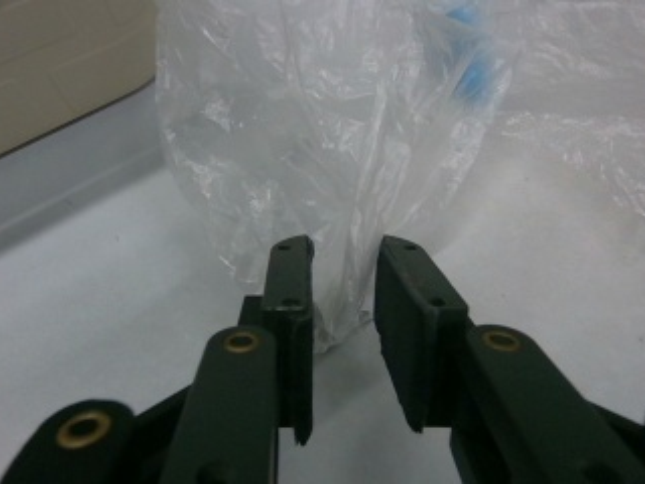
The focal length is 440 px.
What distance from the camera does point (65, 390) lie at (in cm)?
11.1

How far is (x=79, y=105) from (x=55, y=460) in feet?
0.397

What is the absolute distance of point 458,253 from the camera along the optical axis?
133mm

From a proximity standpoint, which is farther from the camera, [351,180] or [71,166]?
[71,166]

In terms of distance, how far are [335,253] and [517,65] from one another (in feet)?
0.366

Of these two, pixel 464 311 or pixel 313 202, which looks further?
pixel 313 202

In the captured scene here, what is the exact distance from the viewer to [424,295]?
0.251 feet

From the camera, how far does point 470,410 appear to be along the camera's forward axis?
6.8cm

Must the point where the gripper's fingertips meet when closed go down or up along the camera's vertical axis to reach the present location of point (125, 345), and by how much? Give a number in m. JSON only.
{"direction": "down", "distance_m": 0.021}

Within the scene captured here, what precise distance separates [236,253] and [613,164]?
0.129 m

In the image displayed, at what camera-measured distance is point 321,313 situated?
0.334 ft

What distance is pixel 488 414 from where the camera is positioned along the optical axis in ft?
0.194

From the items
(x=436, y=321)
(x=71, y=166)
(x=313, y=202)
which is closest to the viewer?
(x=436, y=321)

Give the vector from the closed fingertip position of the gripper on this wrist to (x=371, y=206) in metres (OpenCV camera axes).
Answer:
(0.007, -0.017, 0.001)

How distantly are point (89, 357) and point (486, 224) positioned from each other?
12.1 centimetres

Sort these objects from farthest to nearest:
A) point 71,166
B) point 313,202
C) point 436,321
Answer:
1. point 71,166
2. point 313,202
3. point 436,321

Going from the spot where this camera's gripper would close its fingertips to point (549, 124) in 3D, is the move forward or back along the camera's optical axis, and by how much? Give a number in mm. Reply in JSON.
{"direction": "forward", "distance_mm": 41}

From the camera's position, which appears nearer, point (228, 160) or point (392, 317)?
point (392, 317)

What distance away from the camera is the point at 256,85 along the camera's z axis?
12.7cm

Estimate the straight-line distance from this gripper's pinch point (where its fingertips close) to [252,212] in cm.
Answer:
2.8

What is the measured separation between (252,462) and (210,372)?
0.017 meters

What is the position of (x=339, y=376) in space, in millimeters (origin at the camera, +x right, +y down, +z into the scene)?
(4, 36, 117)

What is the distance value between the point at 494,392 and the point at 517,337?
1.5 cm

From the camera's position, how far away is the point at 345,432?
111 millimetres

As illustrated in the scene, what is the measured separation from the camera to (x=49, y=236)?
127mm

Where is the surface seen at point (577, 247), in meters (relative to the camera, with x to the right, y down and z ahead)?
(0.078, 0.002, 0.136)

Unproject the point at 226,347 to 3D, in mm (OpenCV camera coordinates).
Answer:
(-15, 16, 66)
